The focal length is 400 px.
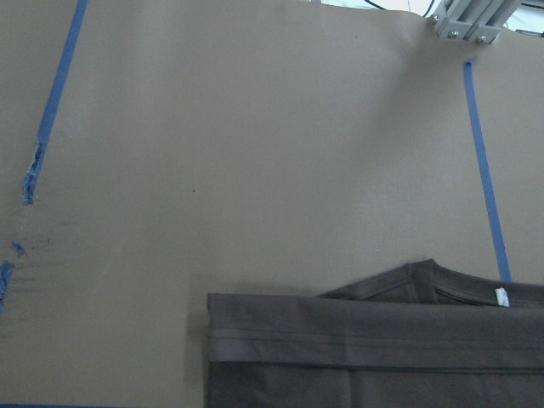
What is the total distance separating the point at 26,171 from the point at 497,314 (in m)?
0.402

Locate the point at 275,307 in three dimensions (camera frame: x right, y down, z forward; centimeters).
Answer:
(0.3, 7.8, 30.5)

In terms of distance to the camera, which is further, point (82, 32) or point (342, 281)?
point (82, 32)

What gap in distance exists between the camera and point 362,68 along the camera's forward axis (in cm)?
40.5

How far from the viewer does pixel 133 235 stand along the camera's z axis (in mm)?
310

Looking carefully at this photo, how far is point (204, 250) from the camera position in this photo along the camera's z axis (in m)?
0.314

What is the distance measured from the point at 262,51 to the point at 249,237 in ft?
0.638

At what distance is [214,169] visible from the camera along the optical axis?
341 mm

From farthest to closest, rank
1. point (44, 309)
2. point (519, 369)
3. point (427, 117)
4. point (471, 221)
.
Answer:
point (427, 117)
point (471, 221)
point (519, 369)
point (44, 309)

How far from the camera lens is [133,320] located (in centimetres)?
28.8

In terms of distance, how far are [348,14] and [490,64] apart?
0.165 meters

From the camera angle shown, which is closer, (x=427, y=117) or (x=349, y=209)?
(x=349, y=209)

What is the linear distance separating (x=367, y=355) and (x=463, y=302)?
0.097 metres

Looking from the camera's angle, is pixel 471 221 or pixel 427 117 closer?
pixel 471 221

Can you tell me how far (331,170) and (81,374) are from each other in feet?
0.824

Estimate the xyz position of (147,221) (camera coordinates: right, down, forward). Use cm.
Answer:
(-10.0, 1.2, 31.6)

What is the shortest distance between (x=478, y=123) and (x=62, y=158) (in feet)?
1.283

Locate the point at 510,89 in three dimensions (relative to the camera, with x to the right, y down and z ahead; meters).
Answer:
(0.256, -0.126, 0.424)

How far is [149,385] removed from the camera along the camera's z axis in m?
0.274

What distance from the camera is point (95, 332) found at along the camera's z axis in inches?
11.08

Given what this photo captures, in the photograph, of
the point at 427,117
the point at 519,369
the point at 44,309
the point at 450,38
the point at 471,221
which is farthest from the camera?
the point at 450,38

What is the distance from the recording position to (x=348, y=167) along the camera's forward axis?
360 millimetres

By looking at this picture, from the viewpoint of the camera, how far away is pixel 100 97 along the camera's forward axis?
13.82 inches
